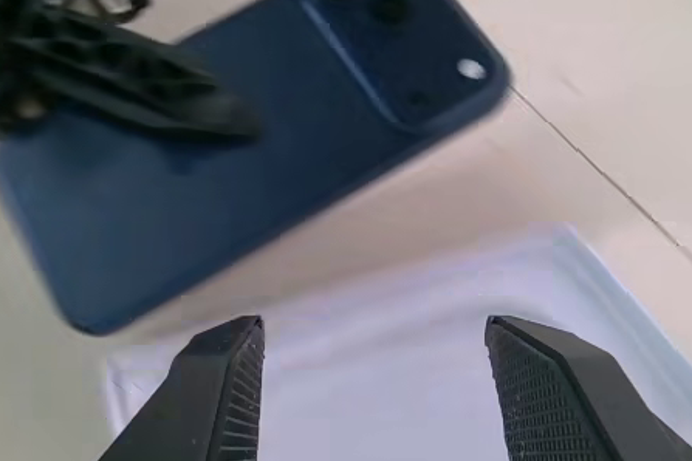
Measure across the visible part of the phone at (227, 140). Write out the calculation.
Actual size ~ 14.9 cm
Edges: (32, 251), (462, 9)
Apparent size = sqrt((462 - 32)**2 + (251 - 9)**2) = 493 px
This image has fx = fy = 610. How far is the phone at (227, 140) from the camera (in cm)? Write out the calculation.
Depth = focal length * actual size / apparent size = 610 * 14.9 / 493 = 18.4 cm
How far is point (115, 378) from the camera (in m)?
0.214
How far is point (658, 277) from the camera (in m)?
0.235
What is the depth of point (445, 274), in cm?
24.1
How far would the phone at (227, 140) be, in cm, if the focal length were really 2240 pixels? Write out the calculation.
Depth = focal length * actual size / apparent size = 2240 * 14.9 / 493 = 67.7 cm
